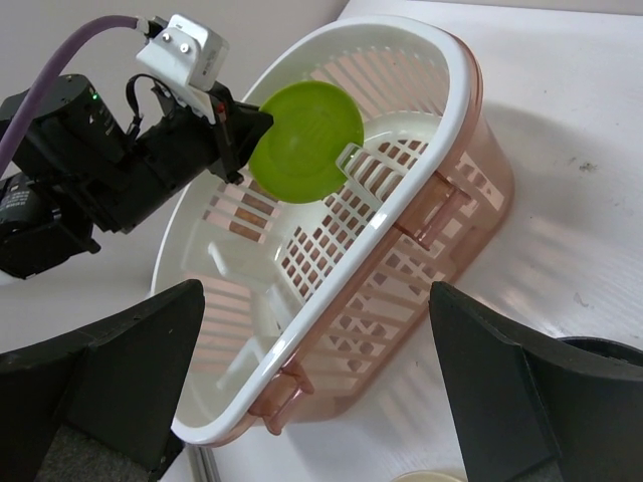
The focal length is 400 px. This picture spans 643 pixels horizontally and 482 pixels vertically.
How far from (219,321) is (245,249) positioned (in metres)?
0.112

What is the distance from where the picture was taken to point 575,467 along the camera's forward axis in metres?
0.064

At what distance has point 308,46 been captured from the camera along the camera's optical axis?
0.433 m

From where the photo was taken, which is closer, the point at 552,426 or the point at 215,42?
the point at 552,426

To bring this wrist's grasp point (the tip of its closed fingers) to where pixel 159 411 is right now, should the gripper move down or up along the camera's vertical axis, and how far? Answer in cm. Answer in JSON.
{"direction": "down", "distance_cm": 3.0}

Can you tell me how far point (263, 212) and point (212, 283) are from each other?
12.6 cm

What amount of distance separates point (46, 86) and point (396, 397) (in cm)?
38.2

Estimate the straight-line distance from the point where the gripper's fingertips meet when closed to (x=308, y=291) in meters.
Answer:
0.366

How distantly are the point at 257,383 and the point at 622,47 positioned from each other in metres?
0.432

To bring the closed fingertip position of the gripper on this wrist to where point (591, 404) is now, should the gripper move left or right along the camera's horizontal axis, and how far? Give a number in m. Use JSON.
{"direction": "right", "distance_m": 0.043}

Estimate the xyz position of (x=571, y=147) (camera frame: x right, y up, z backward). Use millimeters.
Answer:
(222, 84, -359)

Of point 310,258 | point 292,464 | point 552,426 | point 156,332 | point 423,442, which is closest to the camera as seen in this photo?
point 552,426

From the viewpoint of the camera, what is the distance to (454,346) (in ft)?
0.386

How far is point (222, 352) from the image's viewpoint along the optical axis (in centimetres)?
46.4

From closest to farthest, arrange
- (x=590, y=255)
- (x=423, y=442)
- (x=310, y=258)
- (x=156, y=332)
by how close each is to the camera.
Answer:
1. (x=156, y=332)
2. (x=590, y=255)
3. (x=423, y=442)
4. (x=310, y=258)

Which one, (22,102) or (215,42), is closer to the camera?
(22,102)

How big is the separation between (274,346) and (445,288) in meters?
0.185

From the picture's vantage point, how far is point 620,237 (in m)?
0.307

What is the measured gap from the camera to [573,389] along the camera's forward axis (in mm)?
60

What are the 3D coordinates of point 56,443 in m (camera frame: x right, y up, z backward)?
(-0.049, -0.037, -0.070)

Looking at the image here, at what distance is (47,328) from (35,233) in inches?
26.22

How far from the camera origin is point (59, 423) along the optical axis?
7.1 centimetres

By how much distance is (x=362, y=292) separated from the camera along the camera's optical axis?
0.960 feet

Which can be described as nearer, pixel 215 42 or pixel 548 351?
pixel 548 351

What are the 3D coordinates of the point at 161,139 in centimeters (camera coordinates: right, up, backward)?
(-13.8, 8.1, -32.0)

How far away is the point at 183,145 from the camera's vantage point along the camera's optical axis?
0.328m

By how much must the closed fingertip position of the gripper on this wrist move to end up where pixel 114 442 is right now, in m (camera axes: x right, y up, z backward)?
(-0.043, -0.027, 0.061)
